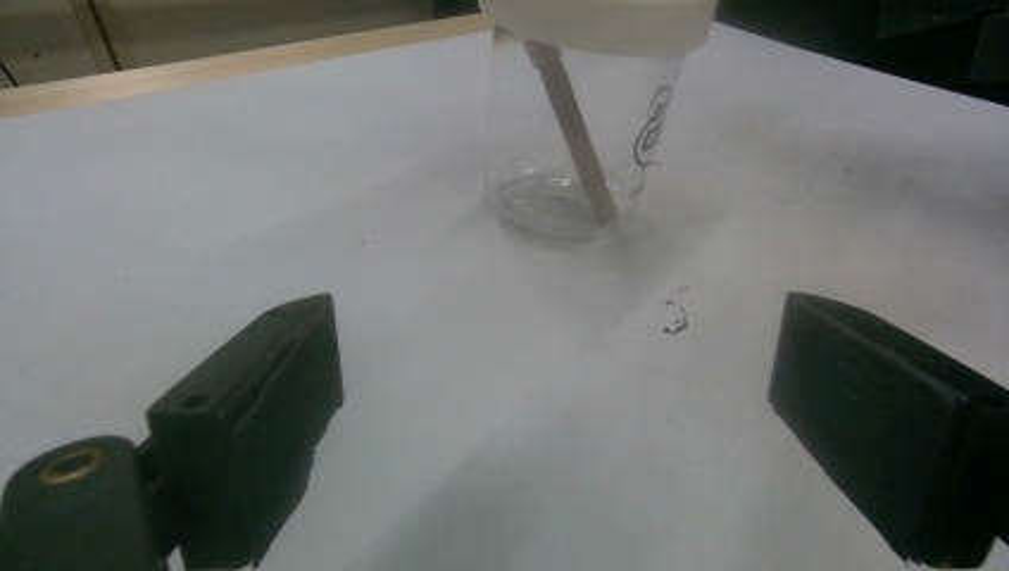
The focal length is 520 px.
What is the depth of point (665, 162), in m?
0.29
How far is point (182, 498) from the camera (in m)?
0.06
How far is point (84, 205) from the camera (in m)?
0.22
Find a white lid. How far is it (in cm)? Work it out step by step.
Pixel: (610, 27)
Edges: (505, 27), (707, 27)
Size in the image = 707 - 505 = 202 px
Real size: about 6.6 cm
Distance = focal length * real size / size in the image = 520 * 6.6 / 202 = 17.0 cm
